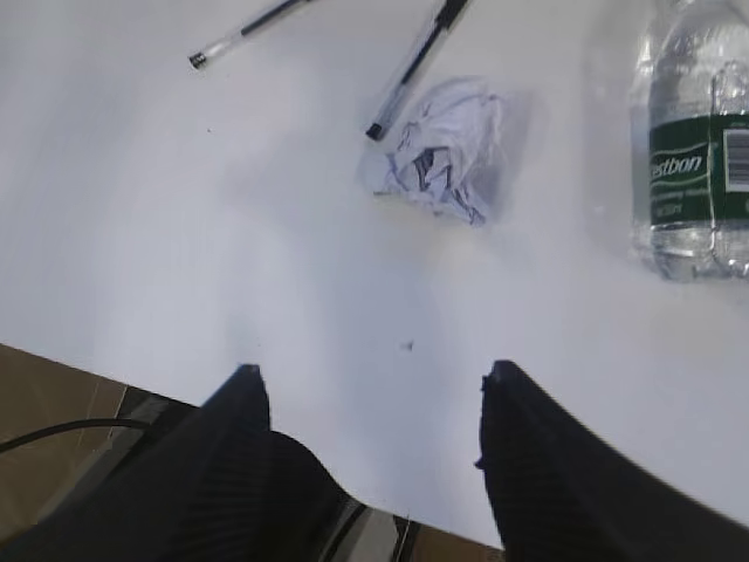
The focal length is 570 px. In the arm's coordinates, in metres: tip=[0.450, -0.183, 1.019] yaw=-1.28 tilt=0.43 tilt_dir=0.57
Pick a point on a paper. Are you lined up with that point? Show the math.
Paper: at (445, 152)
Where the gripper would land: (411, 296)
Offset right in the image ≈ 0.020 m
Offset up in the image ≈ 0.081 m
Image right, in the arm's axes = (cos(yaw), sin(yaw)) = (cos(-1.28), sin(-1.28)) = (0.287, -0.958)
Image up, in the arm's axes = (-sin(yaw), cos(yaw)) = (0.958, 0.287)
Move = offset right × image right + offset up × image up = 0.020 × (0.287, -0.958) + 0.081 × (0.958, 0.287) = (0.083, 0.004) m
New position = tip + move = (0.450, -0.183) + (0.083, 0.004) = (0.533, -0.179) m
Length of the move = √(0.083² + 0.004²) = 0.083 m
Lined up (within 0.02 m)? 0.083 ≥ 0.02, so no
